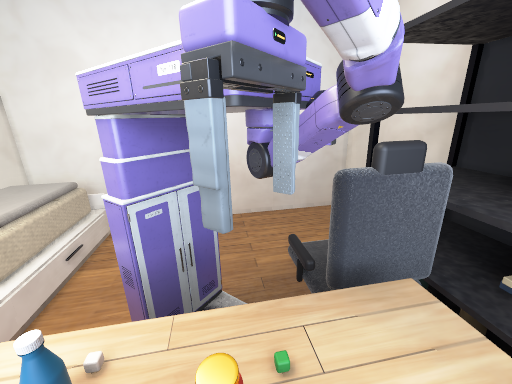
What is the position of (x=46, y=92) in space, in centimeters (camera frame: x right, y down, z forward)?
(-218.6, -103.8, 246.5)

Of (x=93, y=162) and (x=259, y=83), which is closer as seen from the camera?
(x=259, y=83)

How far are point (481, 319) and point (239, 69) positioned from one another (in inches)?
52.32

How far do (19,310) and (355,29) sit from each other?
2.149 metres

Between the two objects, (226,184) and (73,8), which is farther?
(73,8)

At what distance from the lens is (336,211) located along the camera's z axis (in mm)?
862

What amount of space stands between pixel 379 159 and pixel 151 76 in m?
0.754

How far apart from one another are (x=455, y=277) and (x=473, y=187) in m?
0.467

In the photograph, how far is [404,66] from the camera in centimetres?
219.9

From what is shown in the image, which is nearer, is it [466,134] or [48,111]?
[466,134]

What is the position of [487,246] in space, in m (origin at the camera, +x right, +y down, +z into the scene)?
(1.384, 0.326, 1.413)

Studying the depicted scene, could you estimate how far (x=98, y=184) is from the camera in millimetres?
2817

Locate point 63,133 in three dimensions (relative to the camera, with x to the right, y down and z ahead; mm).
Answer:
(-2118, -644, 2600)

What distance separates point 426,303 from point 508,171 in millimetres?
1315

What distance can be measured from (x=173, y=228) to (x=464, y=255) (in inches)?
62.57

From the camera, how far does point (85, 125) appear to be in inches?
102.96

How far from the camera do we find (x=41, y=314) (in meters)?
1.626

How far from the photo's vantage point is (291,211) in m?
3.269

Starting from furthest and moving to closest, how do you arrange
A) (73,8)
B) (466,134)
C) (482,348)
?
(73,8), (466,134), (482,348)

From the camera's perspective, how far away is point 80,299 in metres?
1.753

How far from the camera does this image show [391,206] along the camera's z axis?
87.0 cm

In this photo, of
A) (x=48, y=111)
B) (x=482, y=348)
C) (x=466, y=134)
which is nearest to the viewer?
(x=482, y=348)

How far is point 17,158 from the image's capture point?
8.374 ft
